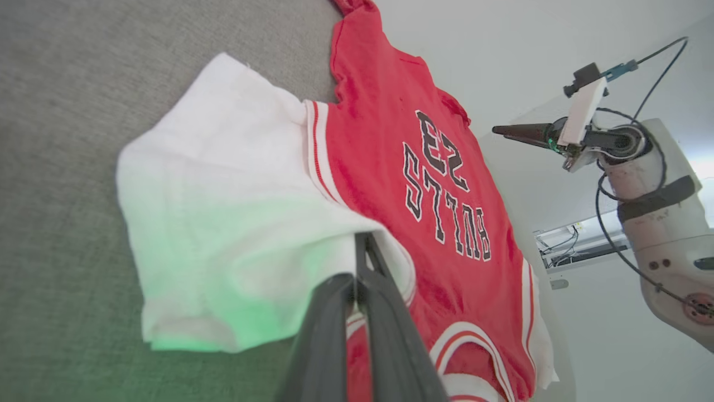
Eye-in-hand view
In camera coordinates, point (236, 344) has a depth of 10.0 cm.
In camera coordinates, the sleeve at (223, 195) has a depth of 10.5 cm.
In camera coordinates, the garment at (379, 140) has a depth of 20.2 cm.
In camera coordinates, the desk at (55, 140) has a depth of 9.0 cm.
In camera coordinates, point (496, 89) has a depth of 65.6 cm.
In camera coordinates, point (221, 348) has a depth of 9.8 cm.
